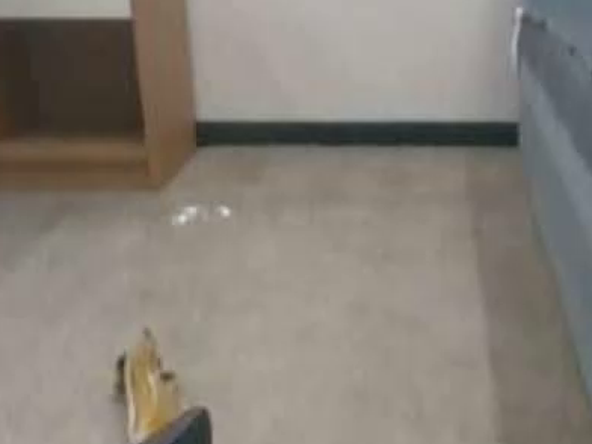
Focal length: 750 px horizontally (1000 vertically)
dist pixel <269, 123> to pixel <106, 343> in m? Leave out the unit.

0.92

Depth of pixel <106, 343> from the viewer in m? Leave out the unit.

1.14

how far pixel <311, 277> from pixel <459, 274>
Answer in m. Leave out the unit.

0.25

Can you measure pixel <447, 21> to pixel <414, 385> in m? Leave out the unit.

1.05

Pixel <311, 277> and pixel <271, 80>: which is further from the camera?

pixel <271, 80>

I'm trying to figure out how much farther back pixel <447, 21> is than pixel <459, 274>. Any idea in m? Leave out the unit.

0.59

